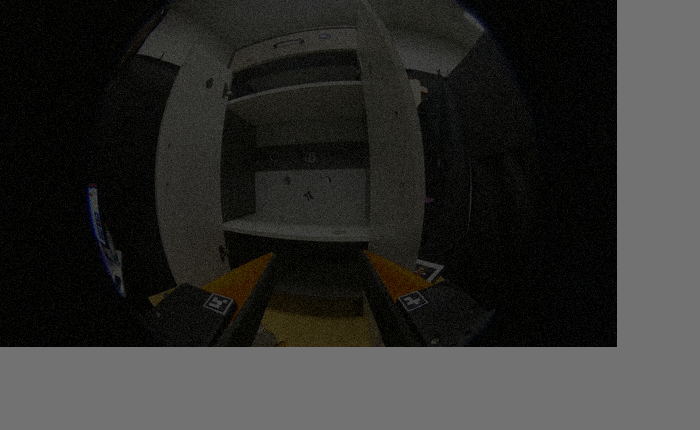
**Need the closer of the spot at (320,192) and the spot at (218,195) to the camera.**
I'd say the spot at (218,195).

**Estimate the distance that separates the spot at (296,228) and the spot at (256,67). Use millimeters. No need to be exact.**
Straight line: 644 mm.

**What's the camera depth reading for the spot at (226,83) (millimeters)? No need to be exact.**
The spot at (226,83) sits about 499 mm away.

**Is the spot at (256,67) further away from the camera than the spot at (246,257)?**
Nope

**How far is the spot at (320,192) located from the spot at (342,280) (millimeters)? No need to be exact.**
Estimated: 394 mm.

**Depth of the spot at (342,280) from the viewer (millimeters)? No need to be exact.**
It's roughly 473 mm from the lens.

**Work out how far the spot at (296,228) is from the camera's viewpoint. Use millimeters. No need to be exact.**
Somewhere near 517 mm.

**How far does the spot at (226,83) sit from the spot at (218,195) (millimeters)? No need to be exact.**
Just about 448 mm.

